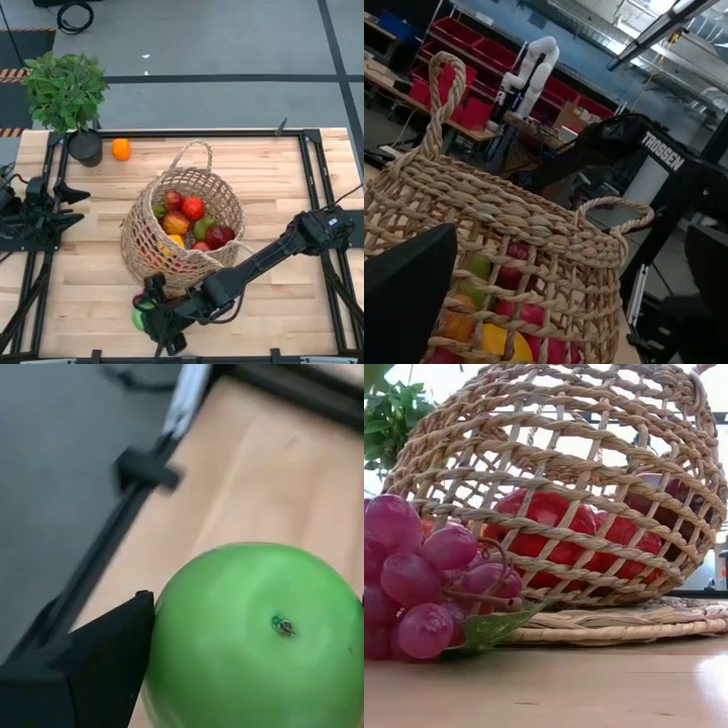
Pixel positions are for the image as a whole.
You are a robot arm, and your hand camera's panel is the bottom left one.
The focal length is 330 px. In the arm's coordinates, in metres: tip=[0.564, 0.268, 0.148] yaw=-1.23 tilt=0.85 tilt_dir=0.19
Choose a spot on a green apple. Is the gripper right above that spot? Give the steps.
Green apple: pixel (259, 632)
Where the gripper would land: (262, 602)
Gap right in the image ~ -0.007 m
Gap up in the image ~ -0.016 m
Image right, in the arm's axes = (cos(yaw), sin(yaw)) = (cos(-1.23), sin(-1.23)) = (0.334, -0.942)
Image up, in the arm's axes = (-sin(yaw), cos(yaw)) = (0.942, 0.334)
Move = gap right * image right + gap up * image up = -0.007 * (0.334, -0.942) + (-0.016) * (0.942, 0.334) = (-0.017, 0.001) m
Goal = tip + move = (0.564, 0.268) + (-0.017, 0.001) = (0.547, 0.269) m
Distance to move = sqrt((-0.017)**2 + 0.001**2) = 0.017 m
Lined up (within 0.02 m)? 0.017 < 0.02, so yes
